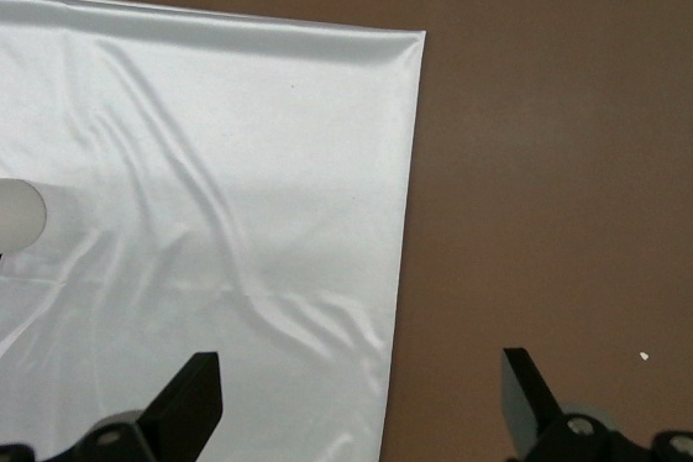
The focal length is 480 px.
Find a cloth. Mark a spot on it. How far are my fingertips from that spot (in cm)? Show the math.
Where the fingertips would meet: pixel (362, 356), depth ≈ 16.4 cm
Cloth: pixel (216, 158), depth ≈ 57.1 cm
Ahead = object depth − fingertip depth = 57.1 − 16.4 = 40.7 cm
Right of the fingertips ≈ -20.2 cm
Down from the fingertips ≈ -8.8 cm
Distance = √(ahead² + right² + down²) = √(40.7² + (-20.2)² + (-8.8)²) = 46.3 cm
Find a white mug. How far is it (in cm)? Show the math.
Pixel: (19, 201)
Edges: (21, 180), (21, 247)
Size in pixels = 247 − 180 = 67 px
True size ≈ 8.2 cm
Depth = focal length × true size / size in pixels = 480 × 8.2 / 67 = 58.7 cm
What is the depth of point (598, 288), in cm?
56.7
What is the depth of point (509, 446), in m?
0.581
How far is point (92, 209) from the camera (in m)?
0.578
